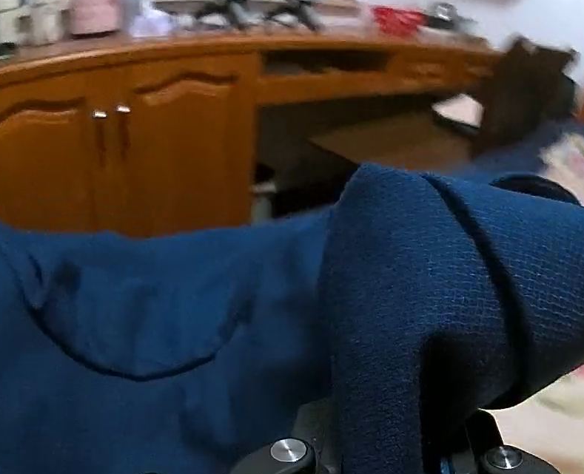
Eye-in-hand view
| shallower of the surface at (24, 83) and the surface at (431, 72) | the surface at (24, 83) |
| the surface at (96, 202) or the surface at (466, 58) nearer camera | the surface at (96, 202) |
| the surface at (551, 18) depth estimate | 1528 millimetres |
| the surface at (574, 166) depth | 1099 millimetres |
